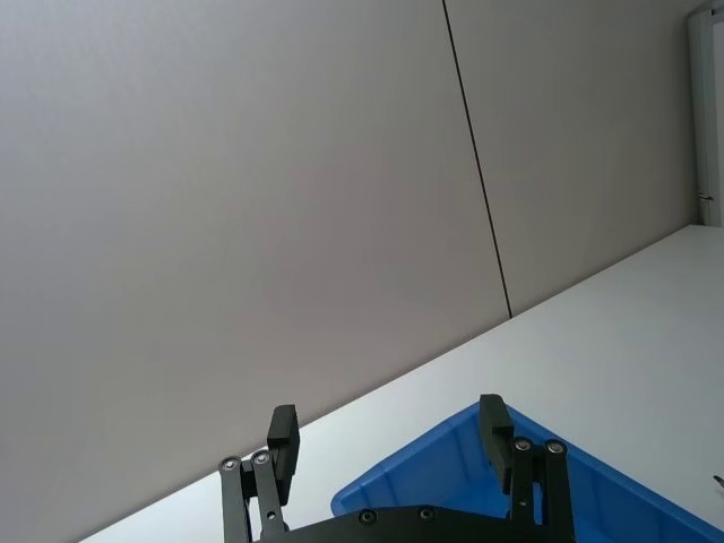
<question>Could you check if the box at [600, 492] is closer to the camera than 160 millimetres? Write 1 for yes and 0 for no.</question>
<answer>0</answer>
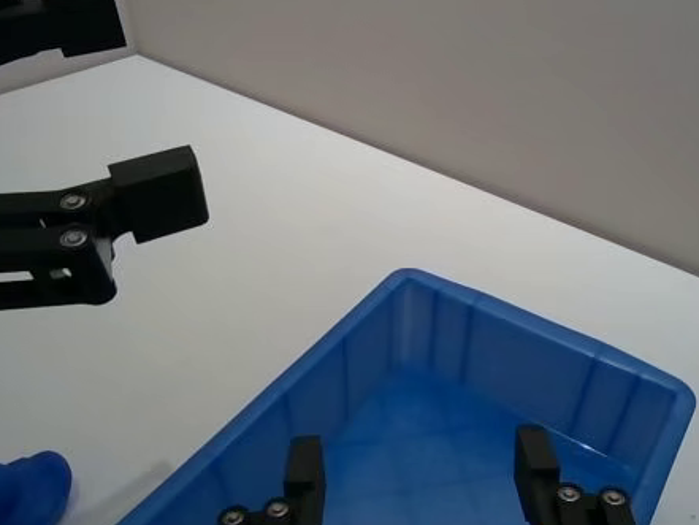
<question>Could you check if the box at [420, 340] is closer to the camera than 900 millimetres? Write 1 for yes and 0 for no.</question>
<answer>1</answer>
